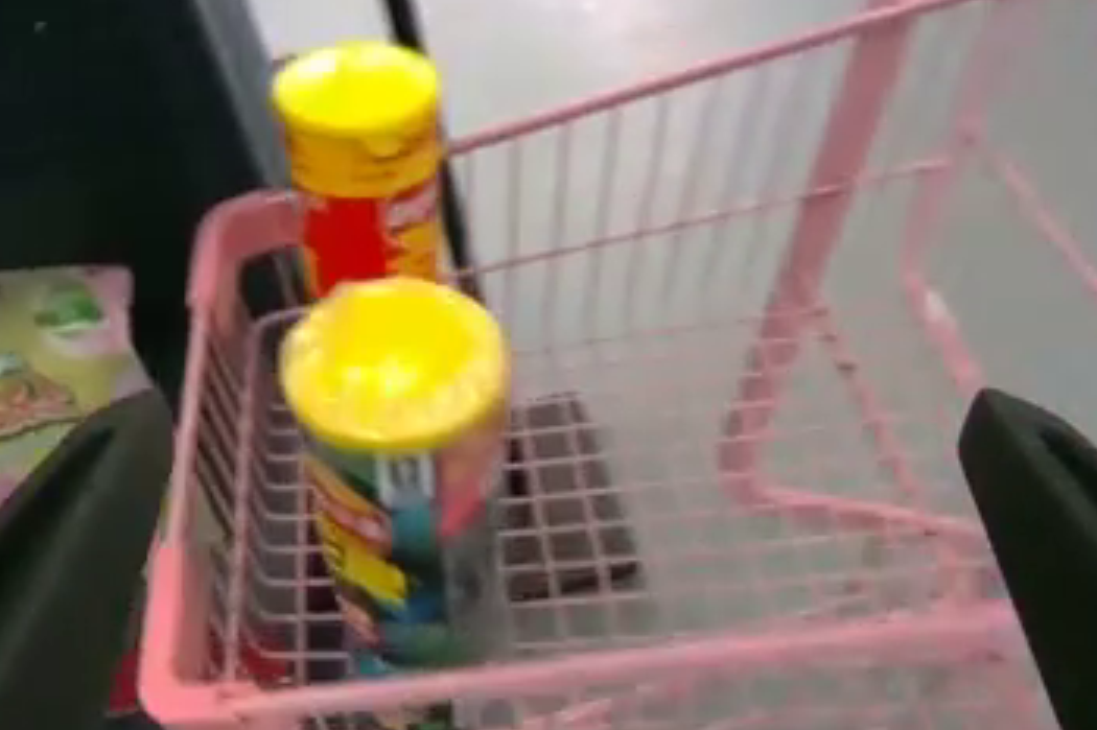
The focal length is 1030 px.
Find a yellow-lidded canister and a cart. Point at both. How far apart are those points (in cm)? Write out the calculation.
Yellow-lidded canister: at (355, 86), depth ≈ 42.1 cm
Cart: at (794, 292), depth ≈ 72.5 cm
Difference in the image plane ≈ 27.5 cm
Depth difference = 72.5 − 42.1 = 30.4 cm
Straight-line distance = √(difference in the image plane² + depth difference²) = √(27.5² + 30.4²) = 41.0 cm
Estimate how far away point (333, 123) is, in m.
0.410
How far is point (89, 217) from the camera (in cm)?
72.8
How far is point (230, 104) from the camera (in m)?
0.682
